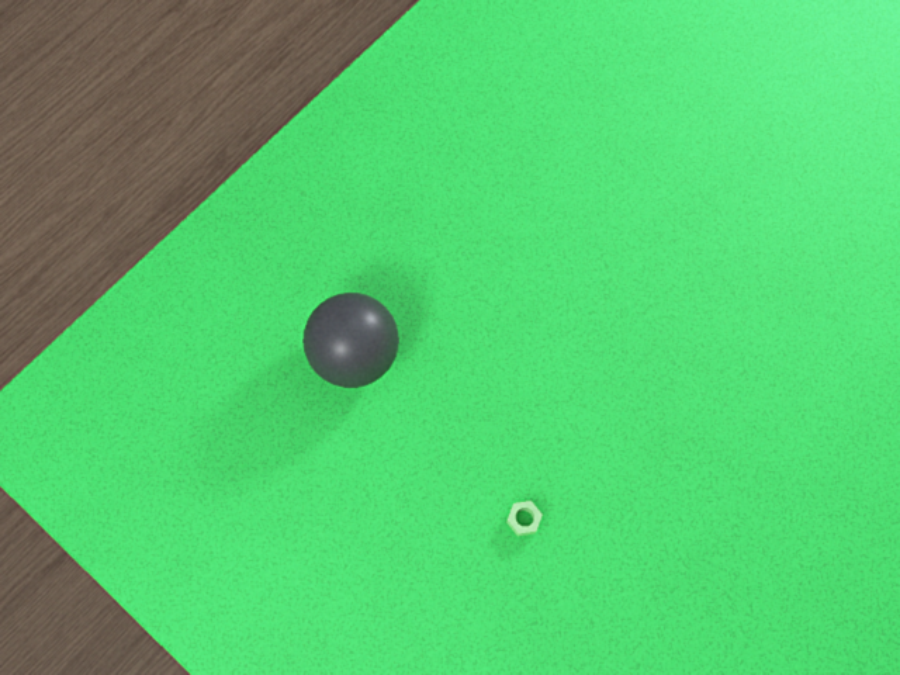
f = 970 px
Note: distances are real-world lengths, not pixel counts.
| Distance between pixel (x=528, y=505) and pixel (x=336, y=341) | 15.9 centimetres |
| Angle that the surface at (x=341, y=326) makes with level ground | 8° |
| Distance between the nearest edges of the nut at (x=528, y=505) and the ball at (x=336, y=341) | 11.7 centimetres |
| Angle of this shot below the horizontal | 69° |
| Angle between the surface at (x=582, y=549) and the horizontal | 0° |
